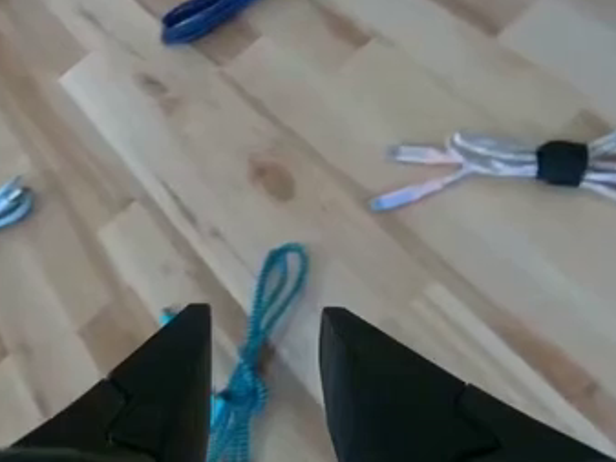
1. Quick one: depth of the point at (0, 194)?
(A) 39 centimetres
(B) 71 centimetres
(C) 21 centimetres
(A)
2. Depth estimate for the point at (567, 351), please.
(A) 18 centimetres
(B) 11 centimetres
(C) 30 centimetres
(C)
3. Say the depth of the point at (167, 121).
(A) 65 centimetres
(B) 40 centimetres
(B)
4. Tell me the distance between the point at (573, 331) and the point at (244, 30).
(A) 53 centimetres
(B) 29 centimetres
(B)
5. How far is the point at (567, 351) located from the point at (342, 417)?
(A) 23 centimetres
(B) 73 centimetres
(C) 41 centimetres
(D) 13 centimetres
(A)
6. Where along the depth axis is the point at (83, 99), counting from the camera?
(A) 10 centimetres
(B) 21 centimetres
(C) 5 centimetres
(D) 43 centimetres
(D)
